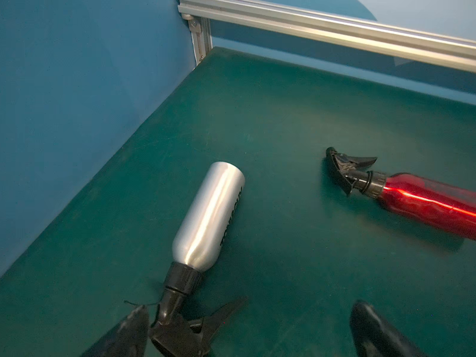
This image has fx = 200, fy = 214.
Which half of the photo should I crop off to remove the red bottle located at [452, 208], left or right? -> right
Someone sees this photo reflected in a mirror. Which half, left or right, should they look at to find the red bottle located at [452, 208]? -> left
